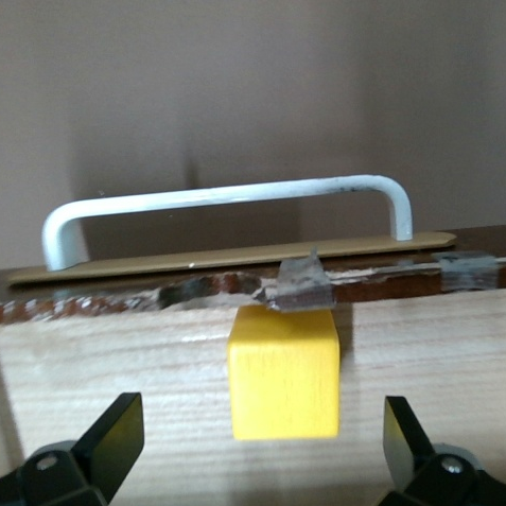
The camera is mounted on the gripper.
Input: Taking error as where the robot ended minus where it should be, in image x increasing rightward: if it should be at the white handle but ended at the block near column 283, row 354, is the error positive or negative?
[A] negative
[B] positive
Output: B
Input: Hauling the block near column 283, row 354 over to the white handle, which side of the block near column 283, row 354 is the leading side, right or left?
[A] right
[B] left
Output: B
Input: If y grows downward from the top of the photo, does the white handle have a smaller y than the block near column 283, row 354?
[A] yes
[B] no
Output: A
